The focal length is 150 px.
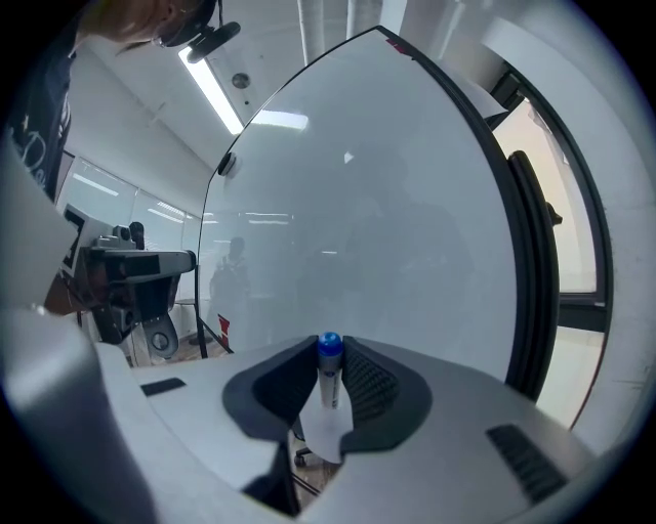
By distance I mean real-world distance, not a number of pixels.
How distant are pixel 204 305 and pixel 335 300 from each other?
72.8 cm

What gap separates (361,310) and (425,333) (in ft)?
0.224

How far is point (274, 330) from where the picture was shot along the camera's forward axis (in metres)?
0.249

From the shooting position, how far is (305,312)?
0.208 meters

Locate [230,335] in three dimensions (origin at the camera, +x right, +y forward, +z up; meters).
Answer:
(-0.289, 0.379, -0.216)

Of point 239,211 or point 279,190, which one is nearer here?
point 279,190

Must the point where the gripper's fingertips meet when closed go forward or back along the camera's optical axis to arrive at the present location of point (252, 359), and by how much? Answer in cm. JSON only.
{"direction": "back", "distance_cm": 4.2}

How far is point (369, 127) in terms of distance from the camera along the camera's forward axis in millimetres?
167

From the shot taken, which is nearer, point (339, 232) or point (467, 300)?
point (467, 300)

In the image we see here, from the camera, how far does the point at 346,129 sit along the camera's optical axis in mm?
188

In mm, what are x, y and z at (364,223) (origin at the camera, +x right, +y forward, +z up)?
(39, 166, 42)

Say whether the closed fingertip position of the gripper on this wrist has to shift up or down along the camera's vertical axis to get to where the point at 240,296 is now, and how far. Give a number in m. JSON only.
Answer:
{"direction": "down", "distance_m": 0.033}

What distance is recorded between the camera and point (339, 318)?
6.91 inches

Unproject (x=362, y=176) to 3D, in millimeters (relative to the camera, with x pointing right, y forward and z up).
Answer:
(39, 171, 102)

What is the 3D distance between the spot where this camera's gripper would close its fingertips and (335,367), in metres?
0.027

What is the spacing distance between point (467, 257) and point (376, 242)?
87 mm

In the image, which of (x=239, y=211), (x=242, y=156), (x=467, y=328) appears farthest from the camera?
(x=242, y=156)

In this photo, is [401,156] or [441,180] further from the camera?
[401,156]

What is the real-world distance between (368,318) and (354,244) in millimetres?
84

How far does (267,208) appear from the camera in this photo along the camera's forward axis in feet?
0.967

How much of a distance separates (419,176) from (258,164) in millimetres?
396

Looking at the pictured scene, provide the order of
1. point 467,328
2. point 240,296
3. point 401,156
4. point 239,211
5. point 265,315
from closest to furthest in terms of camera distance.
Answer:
point 467,328, point 401,156, point 265,315, point 240,296, point 239,211

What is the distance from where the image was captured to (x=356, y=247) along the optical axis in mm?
171

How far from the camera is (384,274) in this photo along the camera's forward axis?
0.149m

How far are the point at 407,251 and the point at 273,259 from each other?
8.53 inches

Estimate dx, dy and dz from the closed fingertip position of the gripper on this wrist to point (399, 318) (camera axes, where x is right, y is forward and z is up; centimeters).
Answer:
(7.4, 3.0, -0.3)

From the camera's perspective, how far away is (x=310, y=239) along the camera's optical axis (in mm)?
214
